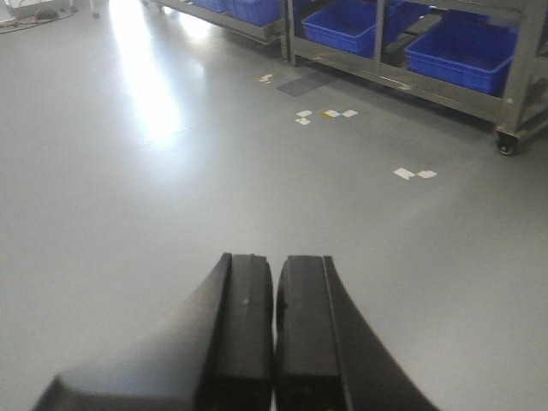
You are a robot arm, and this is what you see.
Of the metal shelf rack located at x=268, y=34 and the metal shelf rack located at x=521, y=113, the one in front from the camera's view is the metal shelf rack located at x=521, y=113.
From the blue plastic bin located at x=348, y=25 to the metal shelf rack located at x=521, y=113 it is 121 centimeters.
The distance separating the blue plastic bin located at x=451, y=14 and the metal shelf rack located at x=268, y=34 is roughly 104 centimeters.
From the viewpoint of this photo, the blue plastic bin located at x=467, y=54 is 198 centimeters away.
